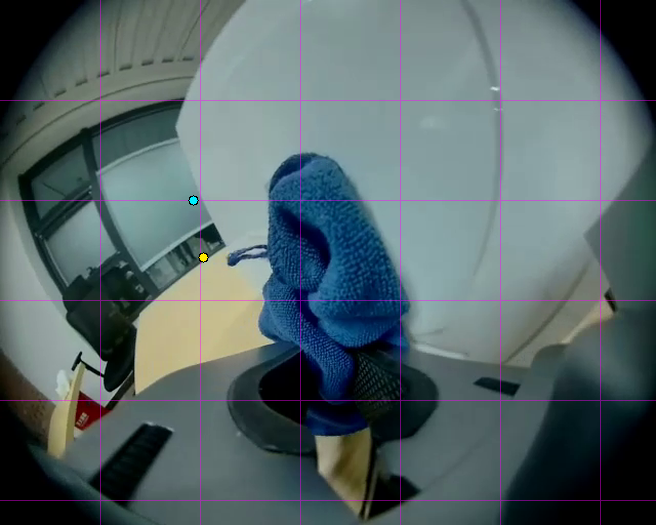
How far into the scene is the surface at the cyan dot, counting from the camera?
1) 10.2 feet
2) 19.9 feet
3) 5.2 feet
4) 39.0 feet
3) 5.2 feet
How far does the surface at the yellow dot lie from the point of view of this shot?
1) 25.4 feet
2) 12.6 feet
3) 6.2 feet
3) 6.2 feet
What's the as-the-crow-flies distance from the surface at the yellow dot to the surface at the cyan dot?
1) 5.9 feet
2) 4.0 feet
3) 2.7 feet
3) 2.7 feet
